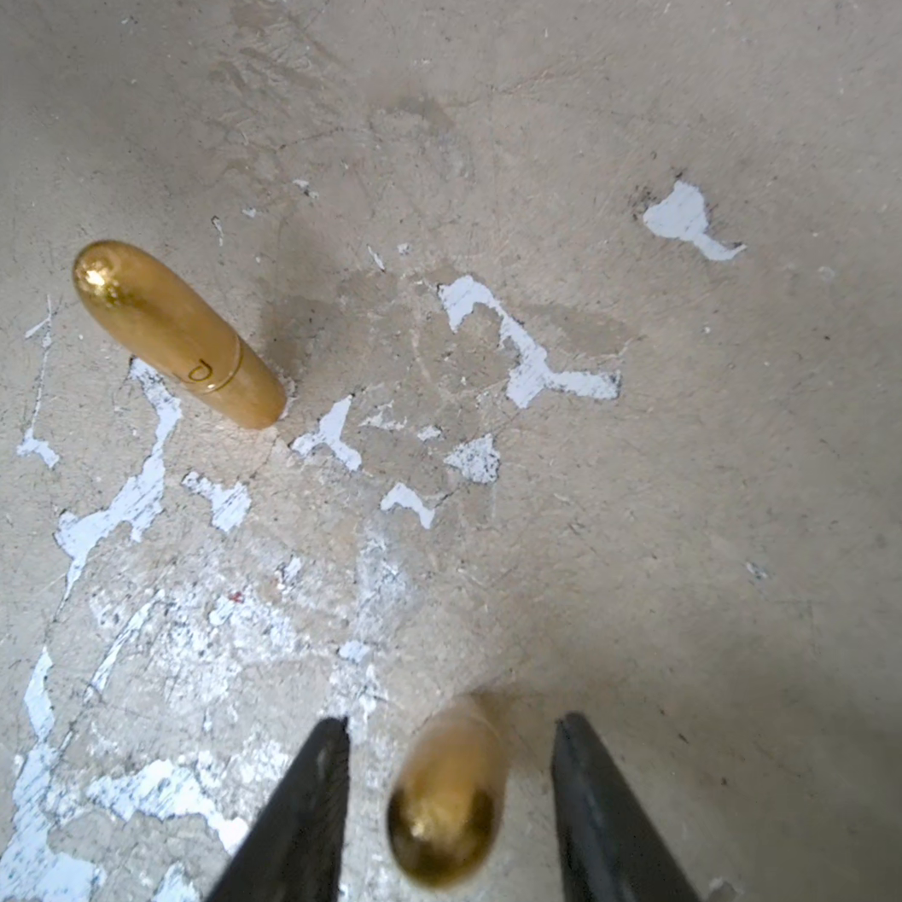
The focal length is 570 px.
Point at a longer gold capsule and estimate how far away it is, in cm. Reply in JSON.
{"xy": [138, 300], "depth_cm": 11.6}
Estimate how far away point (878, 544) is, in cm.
14.9
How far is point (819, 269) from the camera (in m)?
0.173
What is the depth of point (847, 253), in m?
0.174
